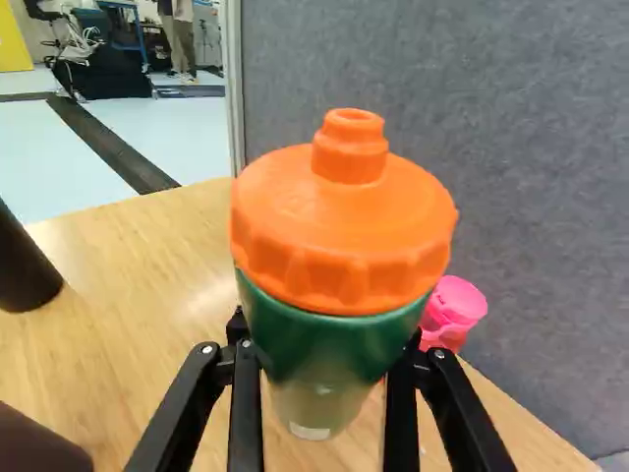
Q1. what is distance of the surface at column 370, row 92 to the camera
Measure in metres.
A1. 0.323 metres

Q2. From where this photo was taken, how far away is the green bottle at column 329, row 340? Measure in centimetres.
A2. 6.3 centimetres

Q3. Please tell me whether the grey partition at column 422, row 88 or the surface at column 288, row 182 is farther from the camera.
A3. the grey partition at column 422, row 88

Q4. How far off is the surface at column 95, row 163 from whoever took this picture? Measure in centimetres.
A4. 182.4 centimetres

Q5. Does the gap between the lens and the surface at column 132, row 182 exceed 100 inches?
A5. no

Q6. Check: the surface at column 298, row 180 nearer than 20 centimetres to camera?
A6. yes

